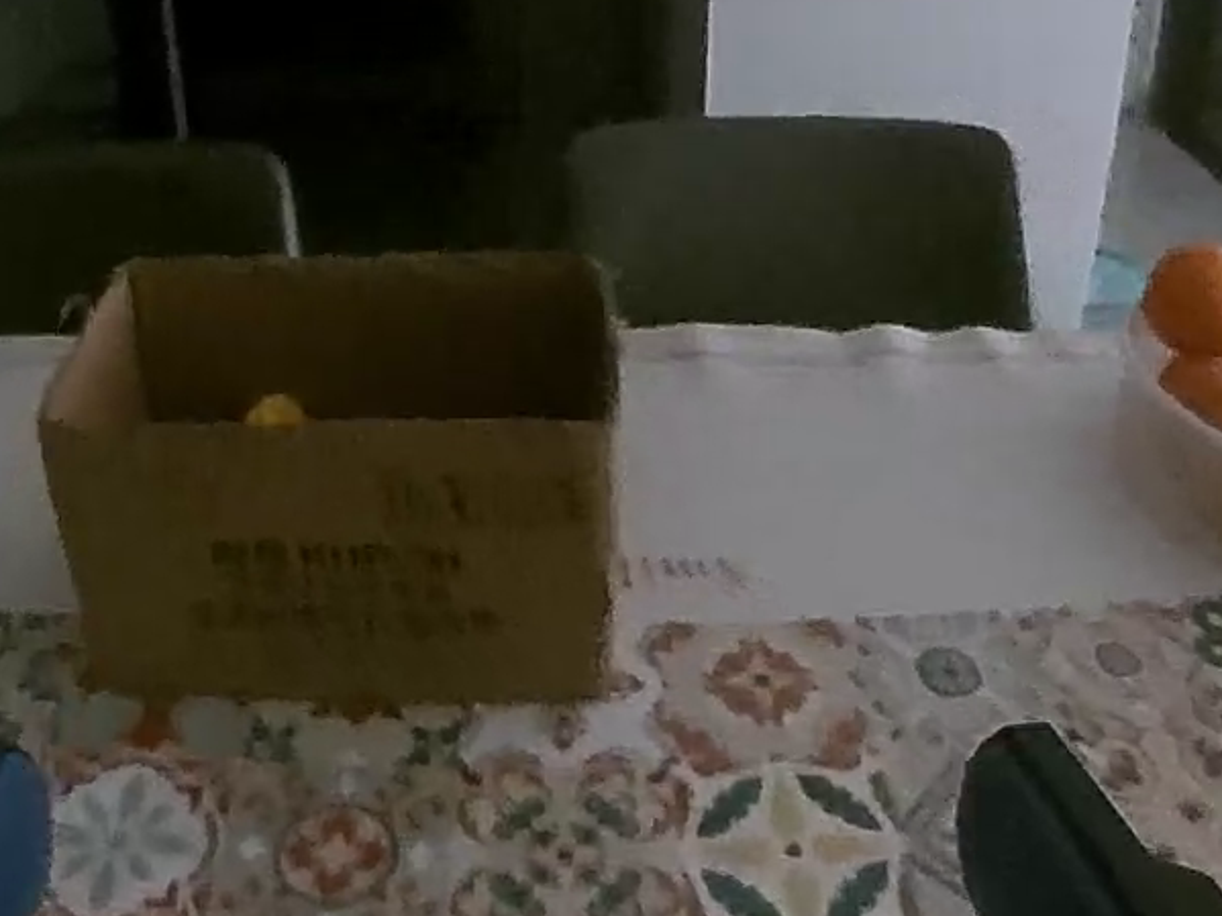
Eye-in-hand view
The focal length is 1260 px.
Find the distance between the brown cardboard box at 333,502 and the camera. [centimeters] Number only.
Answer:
48.6
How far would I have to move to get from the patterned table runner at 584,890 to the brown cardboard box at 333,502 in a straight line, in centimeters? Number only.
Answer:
18.0
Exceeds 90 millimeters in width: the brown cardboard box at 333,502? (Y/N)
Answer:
Y
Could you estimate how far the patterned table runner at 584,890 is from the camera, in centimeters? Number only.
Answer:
45.7
